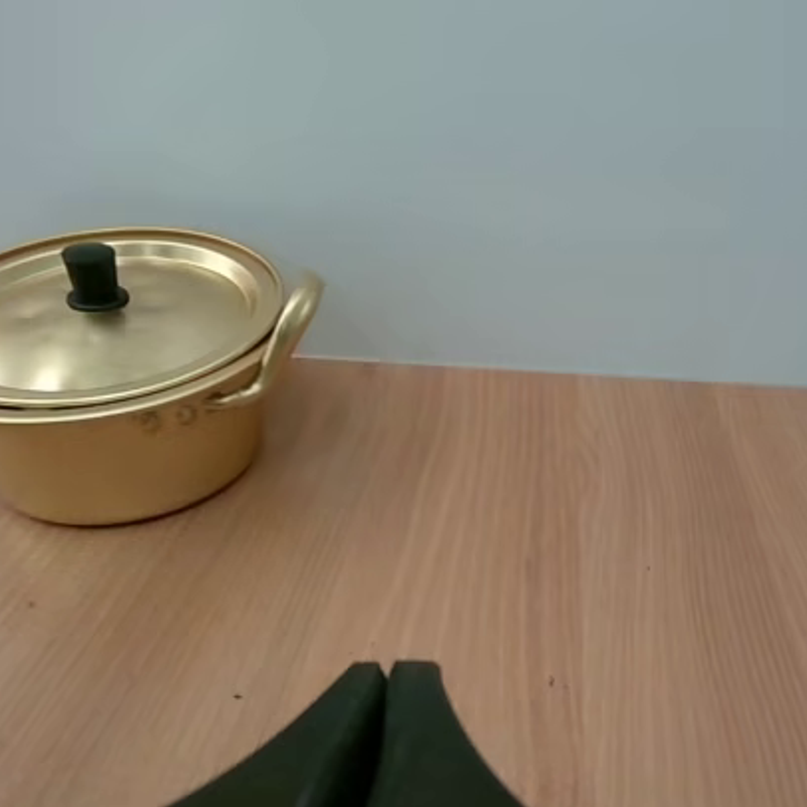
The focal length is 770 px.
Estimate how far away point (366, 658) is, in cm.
28.9
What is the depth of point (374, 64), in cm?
39.5
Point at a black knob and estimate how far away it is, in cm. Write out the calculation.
Pixel: (88, 259)
Edge pixels: (91, 243), (100, 310)
Size in the image = sqrt((100 - 91)^2 + (310 - 243)^2) = 68 px
Actual size: about 3.0 cm
Distance = focal length * actual size / size in the image = 770 * 3.0 / 68 = 34.0 cm
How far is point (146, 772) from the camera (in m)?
0.247
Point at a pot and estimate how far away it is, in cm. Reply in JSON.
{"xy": [102, 386], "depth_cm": 31.2}
